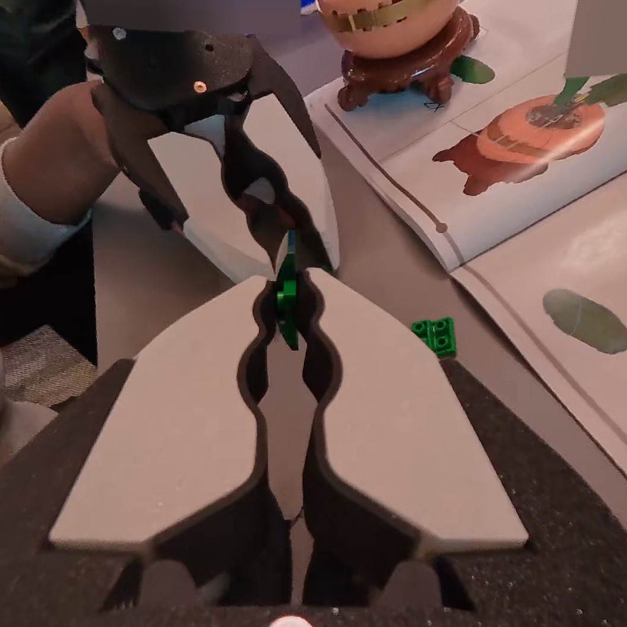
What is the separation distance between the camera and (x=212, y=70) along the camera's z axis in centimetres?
22.8

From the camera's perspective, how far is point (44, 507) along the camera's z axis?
2.56 inches

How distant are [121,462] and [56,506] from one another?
0.40 inches

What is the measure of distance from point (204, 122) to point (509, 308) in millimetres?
169

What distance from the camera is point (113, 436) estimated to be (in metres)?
0.08

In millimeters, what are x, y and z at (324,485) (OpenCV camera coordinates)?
(1, 25, 71)

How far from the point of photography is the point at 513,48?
0.29m

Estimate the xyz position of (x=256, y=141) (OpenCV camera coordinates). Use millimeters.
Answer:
(-28, -82, 230)

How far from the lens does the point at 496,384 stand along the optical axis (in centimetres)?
18.4

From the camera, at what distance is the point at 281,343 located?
0.754 feet

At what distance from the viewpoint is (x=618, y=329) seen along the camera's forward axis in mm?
178

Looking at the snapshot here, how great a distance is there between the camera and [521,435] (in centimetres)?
8.0

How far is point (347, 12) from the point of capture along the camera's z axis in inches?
9.96

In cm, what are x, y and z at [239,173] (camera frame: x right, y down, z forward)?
(-4.0, -7.5, 25.7)
